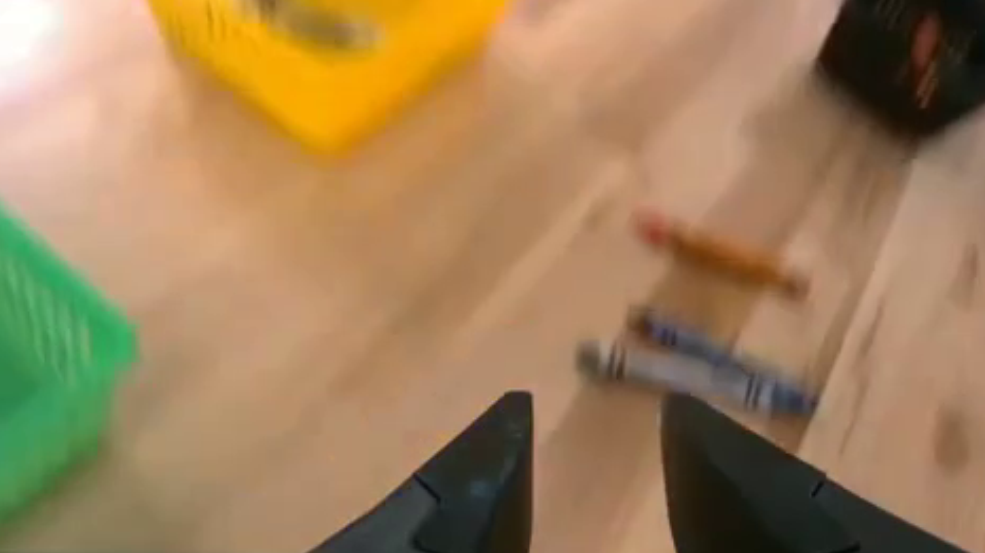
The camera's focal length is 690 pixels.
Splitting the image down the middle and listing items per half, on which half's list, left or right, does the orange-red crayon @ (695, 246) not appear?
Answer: Left
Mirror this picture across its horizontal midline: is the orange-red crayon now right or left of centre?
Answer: Right
